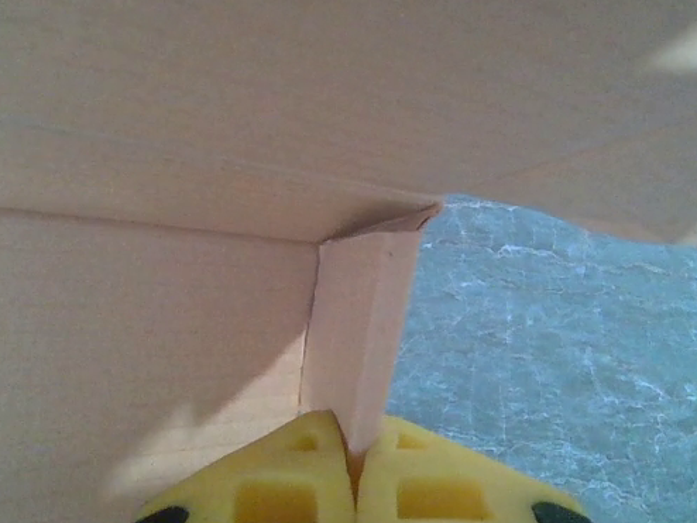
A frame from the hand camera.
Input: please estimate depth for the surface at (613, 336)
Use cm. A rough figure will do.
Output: 33 cm
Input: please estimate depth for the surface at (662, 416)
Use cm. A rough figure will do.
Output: 30 cm
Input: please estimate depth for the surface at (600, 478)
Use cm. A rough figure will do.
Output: 28 cm
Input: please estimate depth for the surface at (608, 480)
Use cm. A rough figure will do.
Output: 28 cm
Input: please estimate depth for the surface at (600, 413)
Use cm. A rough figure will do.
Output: 30 cm
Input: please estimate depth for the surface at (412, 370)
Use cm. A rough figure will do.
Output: 32 cm
